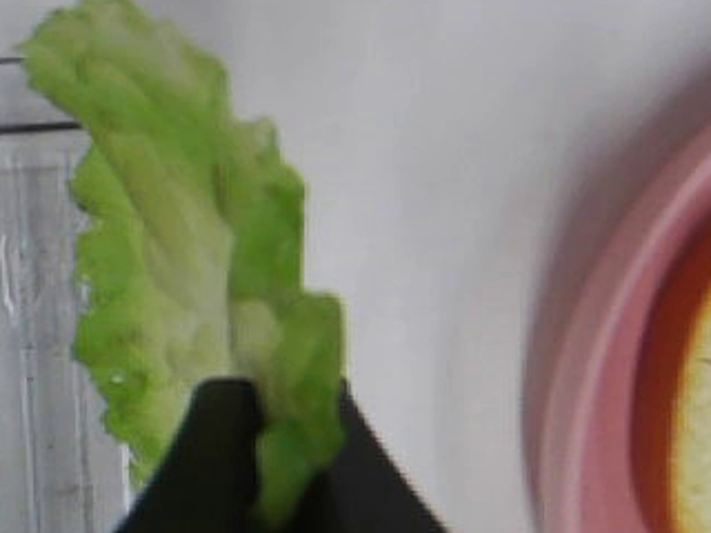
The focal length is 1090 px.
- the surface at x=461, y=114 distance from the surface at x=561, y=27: 3.2 cm.
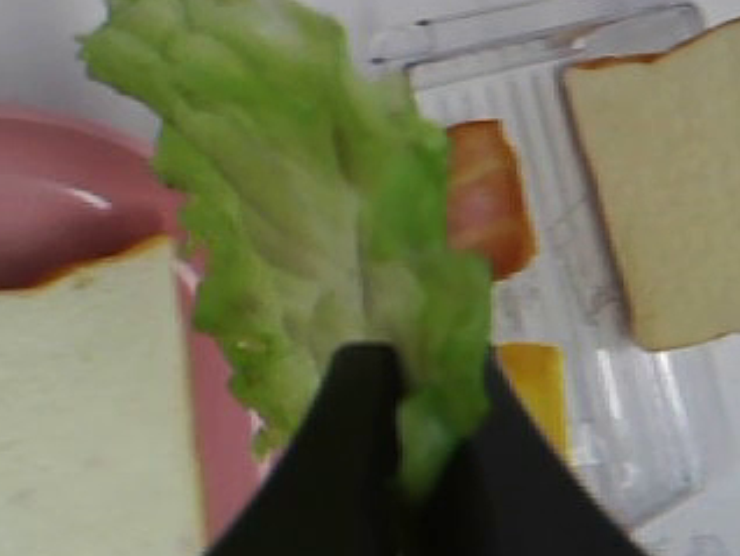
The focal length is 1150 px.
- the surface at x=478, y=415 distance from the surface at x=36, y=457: 21.3 cm.
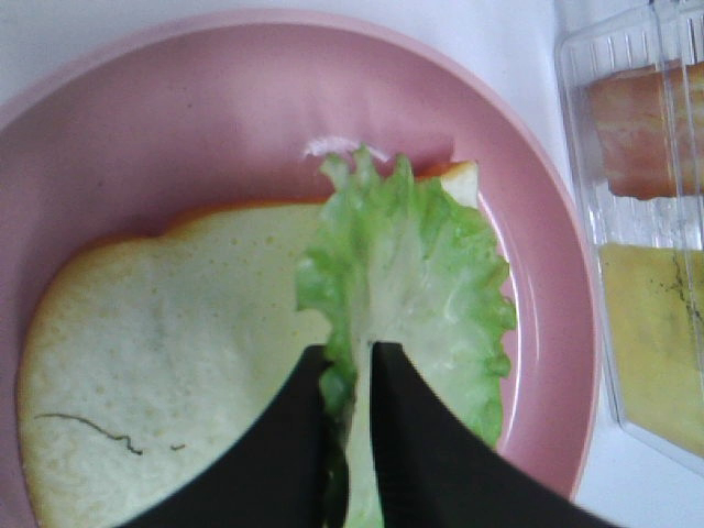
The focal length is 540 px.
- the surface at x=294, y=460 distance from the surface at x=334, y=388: 2.8 cm.
